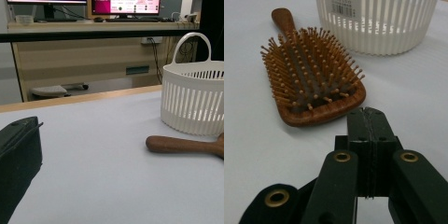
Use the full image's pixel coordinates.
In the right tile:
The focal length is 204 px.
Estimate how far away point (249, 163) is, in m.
0.160
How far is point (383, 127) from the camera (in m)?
0.086
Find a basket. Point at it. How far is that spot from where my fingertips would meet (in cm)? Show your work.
Where the fingertips would meet: pixel (362, 123), depth ≈ 11.2 cm
Basket: pixel (378, 22), depth ≈ 21.5 cm
Ahead = object depth - fingertip depth = 21.5 - 11.2 = 10.3 cm
Right of the fingertips ≈ 2.5 cm
Down from the fingertips ≈ -10.1 cm
Distance = √(ahead² + right² + down²) = √(10.3² + 2.5² + (-10.1)²) = 14.6 cm
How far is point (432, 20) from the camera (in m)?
0.309
